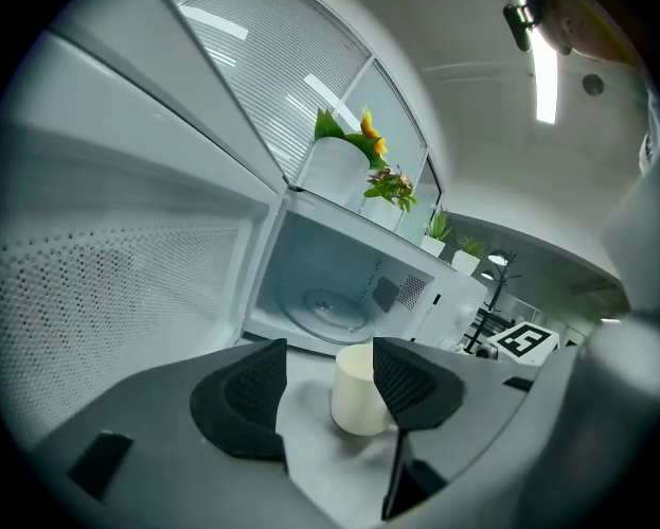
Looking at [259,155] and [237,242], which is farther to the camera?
[237,242]

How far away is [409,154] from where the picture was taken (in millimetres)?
1232

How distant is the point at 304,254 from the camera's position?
46.4 centimetres

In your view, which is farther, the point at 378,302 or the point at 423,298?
the point at 378,302

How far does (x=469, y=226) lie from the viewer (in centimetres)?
194.2

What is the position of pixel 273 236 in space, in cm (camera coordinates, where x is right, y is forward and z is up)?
(-7.5, 20.6, 3.7)

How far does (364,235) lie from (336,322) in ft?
0.661

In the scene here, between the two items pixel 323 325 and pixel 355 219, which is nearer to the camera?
pixel 355 219

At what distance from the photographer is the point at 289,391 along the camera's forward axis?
0.595 feet

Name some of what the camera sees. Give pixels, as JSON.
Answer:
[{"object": "cup", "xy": [357, 391]}]

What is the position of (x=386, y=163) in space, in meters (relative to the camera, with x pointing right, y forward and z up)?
(0.104, 0.257, 0.187)

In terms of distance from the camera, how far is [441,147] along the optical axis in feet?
4.904

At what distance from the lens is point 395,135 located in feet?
3.450

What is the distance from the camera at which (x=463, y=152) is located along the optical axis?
182.6 cm

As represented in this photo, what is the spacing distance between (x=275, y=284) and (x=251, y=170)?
0.321 m

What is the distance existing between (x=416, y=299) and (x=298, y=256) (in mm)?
329

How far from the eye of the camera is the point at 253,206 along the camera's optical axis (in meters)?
0.126

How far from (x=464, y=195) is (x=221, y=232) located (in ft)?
9.438
